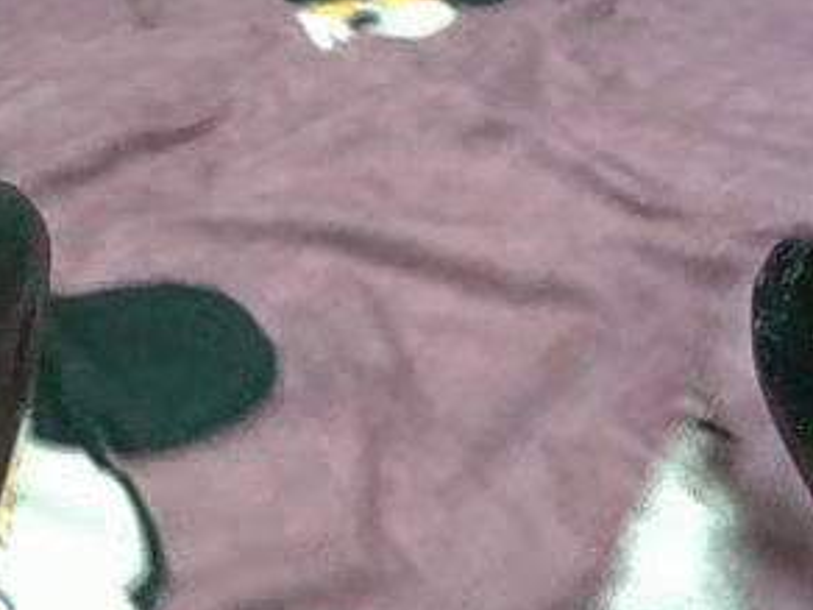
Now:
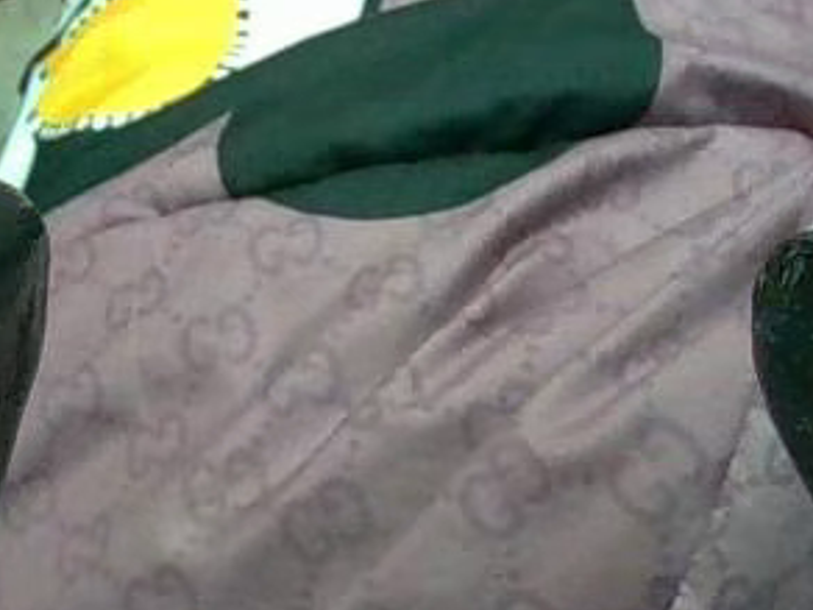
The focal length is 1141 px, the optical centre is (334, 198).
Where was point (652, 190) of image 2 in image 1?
out of view
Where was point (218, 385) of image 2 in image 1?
out of view
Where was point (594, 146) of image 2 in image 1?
out of view
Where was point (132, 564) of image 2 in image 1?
out of view
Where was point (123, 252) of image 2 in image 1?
out of view
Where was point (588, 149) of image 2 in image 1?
out of view
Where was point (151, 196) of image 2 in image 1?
out of view
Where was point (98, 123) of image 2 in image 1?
out of view
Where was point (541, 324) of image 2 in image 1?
out of view
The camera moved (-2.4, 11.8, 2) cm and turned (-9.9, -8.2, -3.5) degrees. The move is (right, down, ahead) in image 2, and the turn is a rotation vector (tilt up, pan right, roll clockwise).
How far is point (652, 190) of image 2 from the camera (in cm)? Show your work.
Same point in image 1: out of view, so can't triangulate
Estimated depth ~ 23.2 cm
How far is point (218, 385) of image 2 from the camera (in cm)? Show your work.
Same point in image 1: out of view, so can't triangulate
Estimated depth ~ 22.0 cm
